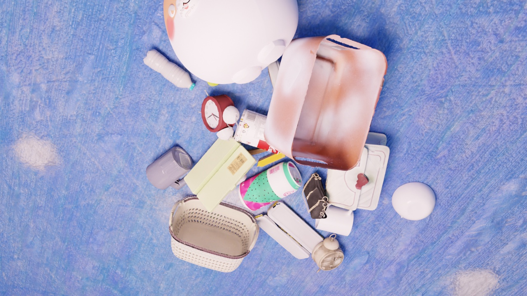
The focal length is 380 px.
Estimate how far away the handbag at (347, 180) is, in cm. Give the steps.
Edge pixels: (369, 131), (369, 210)
Real span ~ 20.3 cm
Apparent span = 210 - 131 = 79 px
Distance = focal length * real span / apparent span = 380 * 20.3 / 79 = 97.6 cm
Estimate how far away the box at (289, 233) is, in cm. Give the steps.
Edge pixels: (267, 211), (312, 251)
Real span ~ 18.5 cm
Apparent span = sqrt((312 - 267)**2 + (251 - 211)**2) = 60 px
Distance = focal length * real span / apparent span = 380 * 18.5 / 60 = 117.2 cm
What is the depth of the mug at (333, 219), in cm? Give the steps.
Edge pixels: (315, 219), (352, 227)
Real span ~ 10.5 cm
Apparent span = sqrt((352 - 315)**2 + (227 - 219)**2) = 38 px
Distance = focal length * real span / apparent span = 380 * 10.5 / 38 = 105.0 cm
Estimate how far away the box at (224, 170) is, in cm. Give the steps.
Edge pixels: (242, 145), (197, 197)
Real span ~ 18.1 cm
Apparent span = sqrt((242 - 197)**2 + (197 - 145)**2) = 69 px
Distance = focal length * real span / apparent span = 380 * 18.1 / 69 = 99.7 cm
